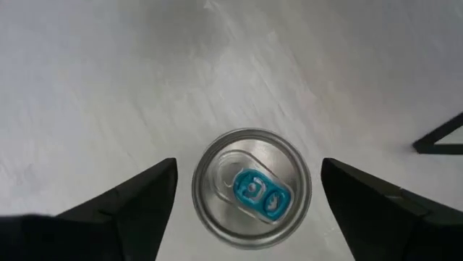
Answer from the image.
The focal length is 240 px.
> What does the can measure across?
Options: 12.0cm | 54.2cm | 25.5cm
12.0cm
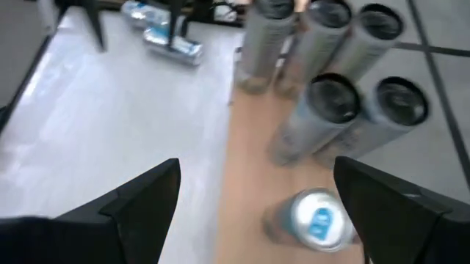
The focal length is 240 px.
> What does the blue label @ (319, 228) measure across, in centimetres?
1.7cm
